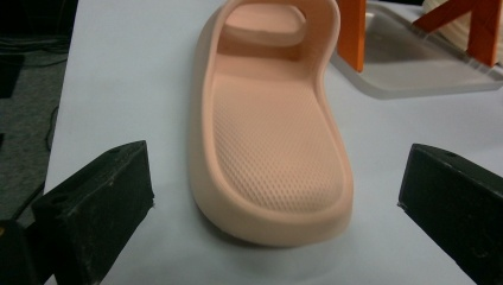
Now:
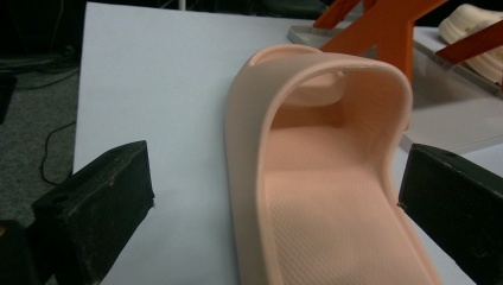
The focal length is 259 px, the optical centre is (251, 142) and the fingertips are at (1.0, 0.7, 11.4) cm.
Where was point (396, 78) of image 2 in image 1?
[327, 1]
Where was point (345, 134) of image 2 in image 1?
[298, 64]
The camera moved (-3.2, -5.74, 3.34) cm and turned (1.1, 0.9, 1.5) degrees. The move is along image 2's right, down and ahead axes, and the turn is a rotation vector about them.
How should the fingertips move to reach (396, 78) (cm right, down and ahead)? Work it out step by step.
In image 1: (327, 1)
Lens distortion: small
With the camera's turn undone = (327, 1) rotated by (-1.1, -0.9, -1.5) degrees = (318, 6)
Disparity in x = 318 − 396 = -78 px
Pixels from centre = 318 − 251 = 67 px
Depth = (focal length × move right − pixels from centre × move ahead) ÷ disparity = (259 × (-3.2) − 67 × 3.34) ÷ (-78) = (-828.8 − 223.78) ÷ (-78) = -1052.58 ÷ (-78) = 13.5 cm
Right of the camera ≈ 7.7 cm
Down from the camera ≈ -3.4 cm
From the fingertips = (right, down, depth) − fingertips = (7.7, -3.4, 13.5) − (1.0, 0.7, 11.4) = (6.7, -4.1, 2.1) cm
If I closed now, would that point be between the fingertips? no
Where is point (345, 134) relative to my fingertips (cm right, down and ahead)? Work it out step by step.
In image 1: (298, 64)
Lens distortion: small
With the camera's turn undone = (298, 64) rotated by (-1.1, -0.9, -1.5) degrees = (292, 68)
Disparity in y = 68 − 134 = -66 px
Pixels from centre = 68 − 142 = -74 px
Depth = (focal length × move down − pixels from centre × move ahead) ÷ disparity = (259 × (-5.74) − (-74) × 3.34) ÷ (-66) = (-1486.66 − (-247.16)) ÷ (-66) = -1239.5 ÷ (-66) = 18.8 cm
Right of the camera = (x − centre x) × depth ÷ focal length = (345 − 251) × 18.8 ÷ 259 = 6.8 cm
Down from the camera = (y − centre y) × depth ÷ focal length = (134 − 142) × 18.8 ÷ 259 = -0.6 cm
From the fingertips = (right, down, depth) − fingertips = (6.8, -0.6, 18.8) − (1.0, 0.7, 11.4) = (5.8, -1.3, 7.4) cm
If I closed now, would that point be between the fingertips? no
